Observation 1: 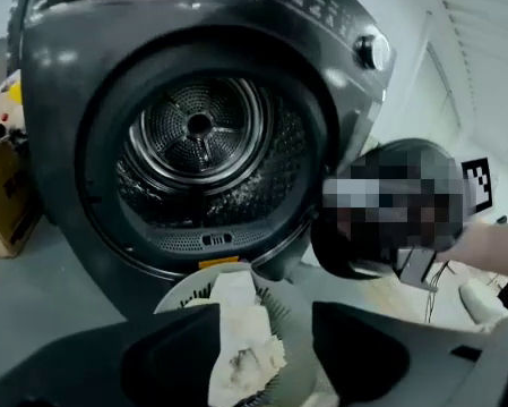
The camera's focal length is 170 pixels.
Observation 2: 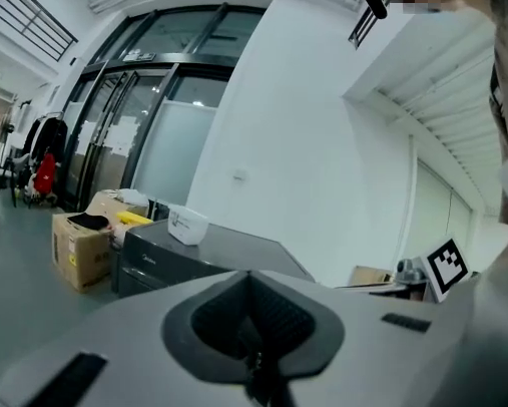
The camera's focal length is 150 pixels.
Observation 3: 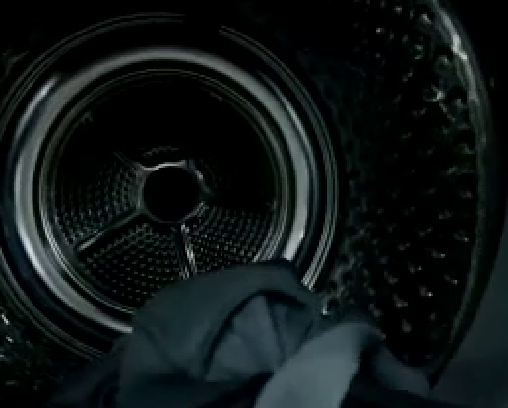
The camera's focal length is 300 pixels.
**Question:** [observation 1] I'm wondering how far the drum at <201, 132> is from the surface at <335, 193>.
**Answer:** Somewhere around 62.9 centimetres.

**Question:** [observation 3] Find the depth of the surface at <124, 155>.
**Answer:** Roughly 47.3 centimetres from the viewpoint.

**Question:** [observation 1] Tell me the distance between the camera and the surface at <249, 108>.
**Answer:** The camera is 65.4 centimetres from the surface at <249, 108>.

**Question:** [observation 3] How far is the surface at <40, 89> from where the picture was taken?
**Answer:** About 40.2 centimetres from the camera.

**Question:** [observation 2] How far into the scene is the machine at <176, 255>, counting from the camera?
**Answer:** Depth: 35.3 centimetres.

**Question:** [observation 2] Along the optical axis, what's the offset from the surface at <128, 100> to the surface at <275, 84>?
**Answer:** Estimated -25.3 centimetres.

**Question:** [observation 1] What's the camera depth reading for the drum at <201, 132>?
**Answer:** 65.5 centimetres, roughly.

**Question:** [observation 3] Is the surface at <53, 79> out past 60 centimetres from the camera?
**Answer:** No

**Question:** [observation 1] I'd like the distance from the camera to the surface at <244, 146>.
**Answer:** 74.4 centimetres from the camera.

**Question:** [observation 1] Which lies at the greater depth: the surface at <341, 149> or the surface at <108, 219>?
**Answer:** The surface at <341, 149> sits farther back.

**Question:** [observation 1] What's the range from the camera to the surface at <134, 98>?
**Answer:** Looks like 16.8 centimetres.

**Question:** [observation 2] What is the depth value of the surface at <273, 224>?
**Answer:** I'd say 126.5 centimetres.

